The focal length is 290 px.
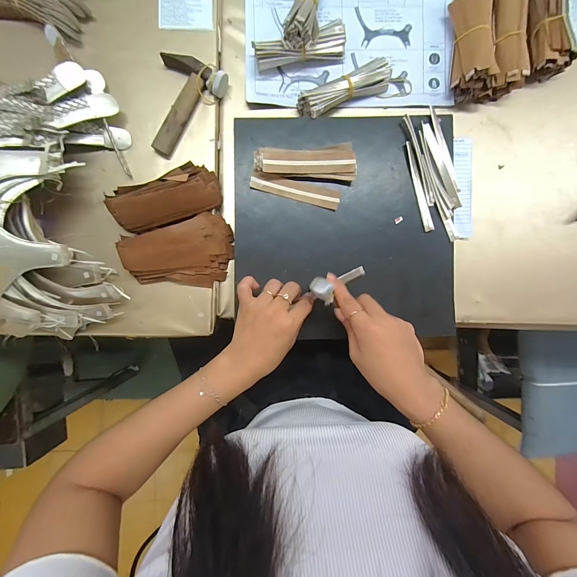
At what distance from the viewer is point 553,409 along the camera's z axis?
655 millimetres

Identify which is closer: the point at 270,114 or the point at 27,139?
the point at 27,139

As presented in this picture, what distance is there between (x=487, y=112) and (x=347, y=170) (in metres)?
0.235

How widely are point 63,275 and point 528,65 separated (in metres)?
0.665

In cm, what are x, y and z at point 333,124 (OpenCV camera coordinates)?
(6.1, -22.2, 39.8)

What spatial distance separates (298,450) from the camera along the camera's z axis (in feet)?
0.774

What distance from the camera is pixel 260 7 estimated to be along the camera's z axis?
0.415m

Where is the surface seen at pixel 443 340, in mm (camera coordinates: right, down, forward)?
(549, 185, 1043)

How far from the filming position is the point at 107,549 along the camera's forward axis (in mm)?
247

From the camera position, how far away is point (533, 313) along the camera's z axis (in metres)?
0.440

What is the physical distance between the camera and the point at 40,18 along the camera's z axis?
382mm

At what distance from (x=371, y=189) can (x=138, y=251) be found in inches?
12.63

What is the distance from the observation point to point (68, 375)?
97.4cm

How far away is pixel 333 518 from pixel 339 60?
0.528 m

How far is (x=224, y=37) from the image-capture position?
0.416 m

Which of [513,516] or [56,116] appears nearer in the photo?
[513,516]

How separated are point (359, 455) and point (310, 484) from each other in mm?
46

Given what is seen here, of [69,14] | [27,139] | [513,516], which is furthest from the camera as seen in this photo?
[69,14]

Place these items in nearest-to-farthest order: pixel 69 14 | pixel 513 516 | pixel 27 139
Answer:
pixel 513 516 < pixel 27 139 < pixel 69 14

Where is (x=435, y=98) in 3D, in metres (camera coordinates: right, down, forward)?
(0.210, -0.272, 0.420)

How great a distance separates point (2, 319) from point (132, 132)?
0.957 feet

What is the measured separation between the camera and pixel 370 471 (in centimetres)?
21.7

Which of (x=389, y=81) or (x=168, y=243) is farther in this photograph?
(x=389, y=81)
